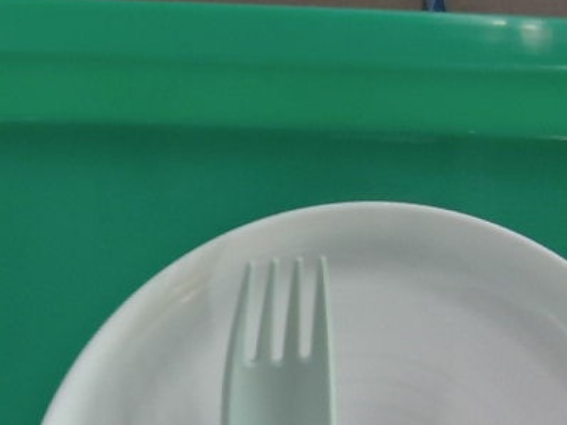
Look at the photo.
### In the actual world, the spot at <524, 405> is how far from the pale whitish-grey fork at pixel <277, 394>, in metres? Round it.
about 0.08 metres

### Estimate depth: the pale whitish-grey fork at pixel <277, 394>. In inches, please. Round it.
about 6 inches

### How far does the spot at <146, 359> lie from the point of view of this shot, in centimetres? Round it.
about 17 centimetres

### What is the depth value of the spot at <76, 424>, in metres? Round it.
about 0.17 metres

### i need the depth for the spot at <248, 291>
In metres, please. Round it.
about 0.17 metres

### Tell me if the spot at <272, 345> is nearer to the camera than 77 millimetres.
no

